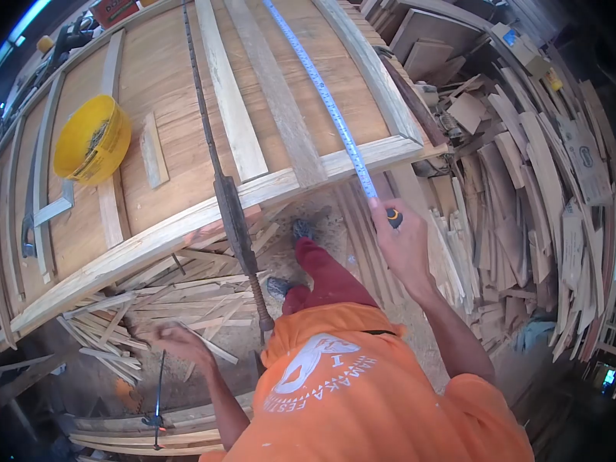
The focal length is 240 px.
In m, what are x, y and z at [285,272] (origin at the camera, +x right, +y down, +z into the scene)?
(-0.138, 0.259, 1.456)

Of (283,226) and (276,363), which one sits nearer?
(276,363)

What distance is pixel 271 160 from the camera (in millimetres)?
414

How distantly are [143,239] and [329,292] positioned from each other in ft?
1.630

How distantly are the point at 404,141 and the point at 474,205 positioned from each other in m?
1.510

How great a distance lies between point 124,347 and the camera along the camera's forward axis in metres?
1.230

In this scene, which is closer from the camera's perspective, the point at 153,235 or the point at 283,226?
the point at 153,235

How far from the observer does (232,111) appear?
367 mm

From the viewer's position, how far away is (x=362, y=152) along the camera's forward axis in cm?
39.1

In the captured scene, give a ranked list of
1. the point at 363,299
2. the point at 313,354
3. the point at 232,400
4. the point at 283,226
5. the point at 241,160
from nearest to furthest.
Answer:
1. the point at 313,354
2. the point at 241,160
3. the point at 232,400
4. the point at 363,299
5. the point at 283,226

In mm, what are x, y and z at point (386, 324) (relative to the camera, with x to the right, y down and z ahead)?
(172, 201, 466)

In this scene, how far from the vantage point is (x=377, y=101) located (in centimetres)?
43.2

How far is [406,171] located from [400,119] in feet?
2.966

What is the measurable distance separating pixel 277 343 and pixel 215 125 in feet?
1.524

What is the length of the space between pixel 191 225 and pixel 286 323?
0.307m

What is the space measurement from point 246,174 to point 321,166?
0.119 metres

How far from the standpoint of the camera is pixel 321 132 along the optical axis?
1.398 ft

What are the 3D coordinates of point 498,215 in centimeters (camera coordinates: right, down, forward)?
(125.0, -12.8, 118.1)

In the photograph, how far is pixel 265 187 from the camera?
0.360 m

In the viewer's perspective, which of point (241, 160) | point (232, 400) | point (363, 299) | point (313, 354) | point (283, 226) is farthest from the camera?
point (283, 226)

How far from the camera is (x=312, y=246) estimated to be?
1245 mm

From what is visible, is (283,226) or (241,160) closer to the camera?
(241,160)

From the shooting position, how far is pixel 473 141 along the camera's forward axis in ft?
4.413
